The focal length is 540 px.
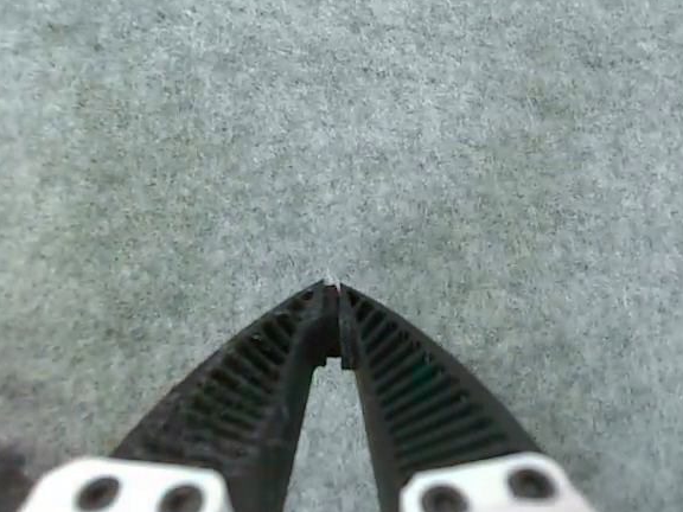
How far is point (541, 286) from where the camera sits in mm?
191

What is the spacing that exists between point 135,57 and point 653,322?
0.206 metres

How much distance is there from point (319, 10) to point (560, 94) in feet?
0.321

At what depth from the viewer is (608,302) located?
7.62 inches

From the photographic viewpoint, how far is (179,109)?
0.185 m

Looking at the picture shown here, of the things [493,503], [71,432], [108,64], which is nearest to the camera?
[493,503]

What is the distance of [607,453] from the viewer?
18.4 cm

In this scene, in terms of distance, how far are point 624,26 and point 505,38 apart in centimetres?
5.3

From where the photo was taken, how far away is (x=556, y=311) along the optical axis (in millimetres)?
190

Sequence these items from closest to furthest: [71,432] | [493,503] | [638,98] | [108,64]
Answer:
[493,503], [71,432], [108,64], [638,98]

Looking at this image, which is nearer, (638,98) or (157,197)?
(157,197)

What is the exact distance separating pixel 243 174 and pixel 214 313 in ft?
0.157

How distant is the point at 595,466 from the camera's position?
0.600ft

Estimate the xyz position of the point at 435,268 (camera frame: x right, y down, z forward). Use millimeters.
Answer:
(33, 4, 187)

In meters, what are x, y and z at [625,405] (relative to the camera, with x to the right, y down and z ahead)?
(0.099, 0.052, 0.188)

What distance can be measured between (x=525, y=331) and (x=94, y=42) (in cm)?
17.9

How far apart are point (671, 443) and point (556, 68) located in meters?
0.145

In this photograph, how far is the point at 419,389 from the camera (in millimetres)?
98

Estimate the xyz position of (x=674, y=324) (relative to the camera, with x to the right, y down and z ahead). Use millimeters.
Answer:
(121, 25, 196)

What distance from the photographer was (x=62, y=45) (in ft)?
0.599

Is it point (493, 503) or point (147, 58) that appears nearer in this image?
point (493, 503)

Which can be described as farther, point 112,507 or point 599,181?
point 599,181

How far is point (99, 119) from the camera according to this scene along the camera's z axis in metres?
0.180
